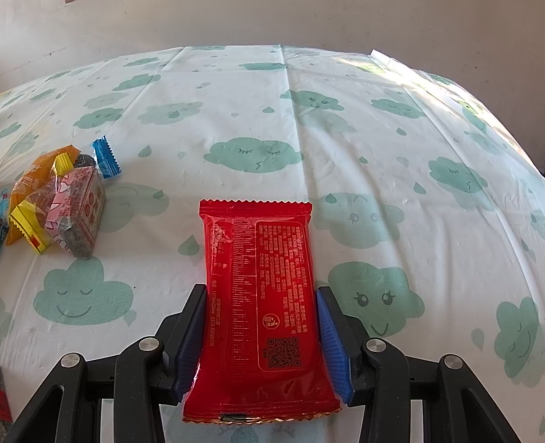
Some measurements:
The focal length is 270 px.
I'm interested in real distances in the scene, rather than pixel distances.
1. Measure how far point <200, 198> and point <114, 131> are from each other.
138 mm.
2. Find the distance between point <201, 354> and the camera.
92 mm.
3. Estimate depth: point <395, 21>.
811 mm.
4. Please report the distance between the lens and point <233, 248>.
124 mm.
